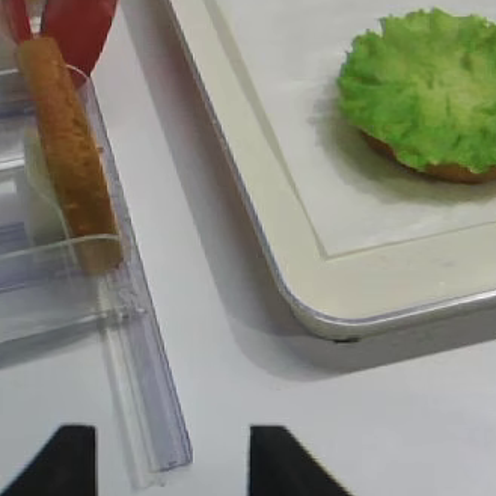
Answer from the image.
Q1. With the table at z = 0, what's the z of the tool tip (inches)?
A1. 6.4 inches

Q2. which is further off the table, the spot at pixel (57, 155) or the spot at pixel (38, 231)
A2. the spot at pixel (57, 155)

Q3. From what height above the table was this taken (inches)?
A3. 10.9 inches

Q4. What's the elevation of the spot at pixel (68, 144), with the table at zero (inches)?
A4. 3.5 inches

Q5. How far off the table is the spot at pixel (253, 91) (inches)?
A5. 0.0 inches

